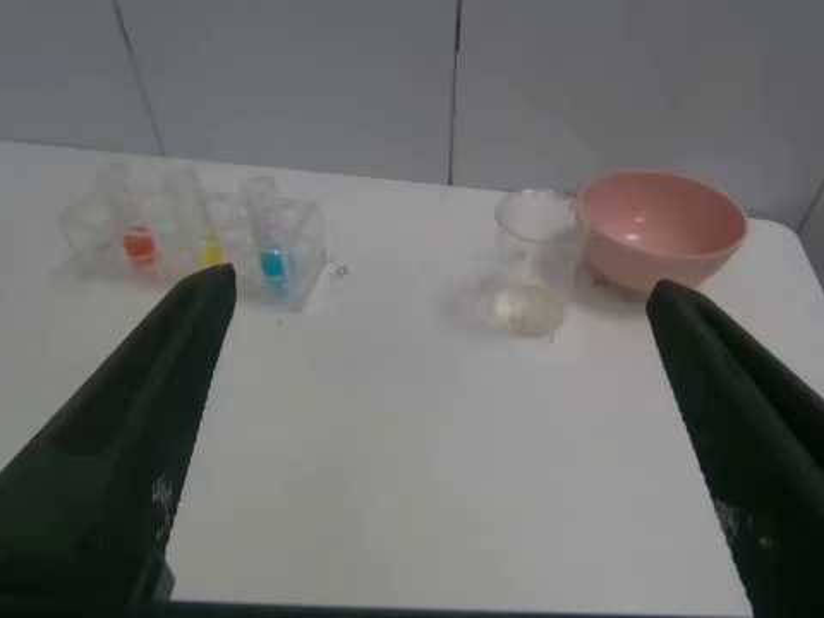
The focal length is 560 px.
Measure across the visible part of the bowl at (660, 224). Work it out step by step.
Physical size ≈ 13.5 cm
Edge pixels: (582, 232), (745, 232)
Size in pixels = 745 − 582 = 163 px
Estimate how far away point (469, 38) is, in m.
0.569
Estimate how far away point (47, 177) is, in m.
0.723
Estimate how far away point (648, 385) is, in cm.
45.9
